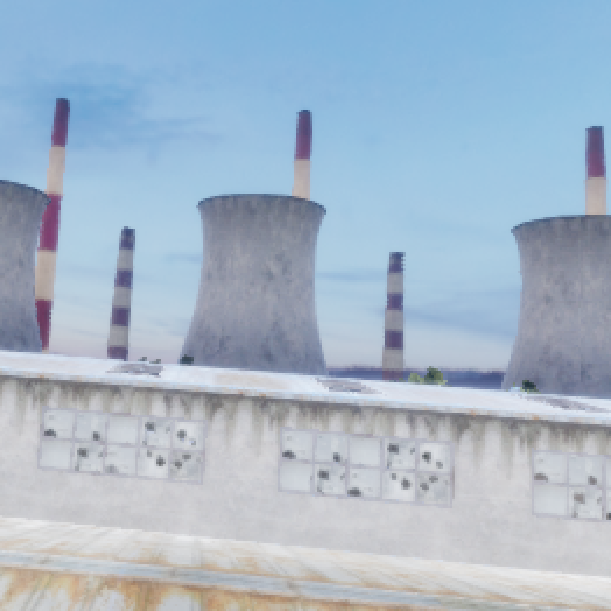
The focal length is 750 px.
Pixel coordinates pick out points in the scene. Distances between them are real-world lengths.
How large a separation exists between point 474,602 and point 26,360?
22.7 m

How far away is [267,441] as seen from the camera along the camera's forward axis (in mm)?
25178

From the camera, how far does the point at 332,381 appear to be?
105 feet

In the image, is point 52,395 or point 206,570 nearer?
point 206,570

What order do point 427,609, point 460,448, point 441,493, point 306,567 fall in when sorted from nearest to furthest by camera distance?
1. point 427,609
2. point 306,567
3. point 460,448
4. point 441,493

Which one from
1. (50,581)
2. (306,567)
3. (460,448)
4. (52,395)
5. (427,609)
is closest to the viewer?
(50,581)

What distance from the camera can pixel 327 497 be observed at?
25258mm

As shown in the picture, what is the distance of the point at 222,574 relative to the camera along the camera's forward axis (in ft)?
30.5

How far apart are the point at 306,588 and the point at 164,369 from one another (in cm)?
2127

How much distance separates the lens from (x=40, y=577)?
26.9 feet

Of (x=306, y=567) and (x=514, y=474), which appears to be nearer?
(x=306, y=567)

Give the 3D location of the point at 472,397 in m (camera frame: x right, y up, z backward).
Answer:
(5.82, -3.47, -30.08)

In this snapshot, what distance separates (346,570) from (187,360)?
51227mm

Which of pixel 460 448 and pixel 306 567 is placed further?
pixel 460 448

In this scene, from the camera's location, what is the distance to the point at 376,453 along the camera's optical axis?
4198 centimetres

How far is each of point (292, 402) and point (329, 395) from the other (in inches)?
49.8

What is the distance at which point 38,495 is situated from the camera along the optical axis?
939 inches

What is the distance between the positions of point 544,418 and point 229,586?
1918 cm

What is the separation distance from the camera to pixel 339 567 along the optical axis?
39.1 ft

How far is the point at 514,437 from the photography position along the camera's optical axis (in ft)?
86.5

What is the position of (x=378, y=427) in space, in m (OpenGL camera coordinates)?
(2.12, -4.06, -25.77)

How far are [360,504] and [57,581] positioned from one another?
59.4ft

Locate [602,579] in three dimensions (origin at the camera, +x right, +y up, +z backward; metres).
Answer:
(5.29, -5.13, -15.76)
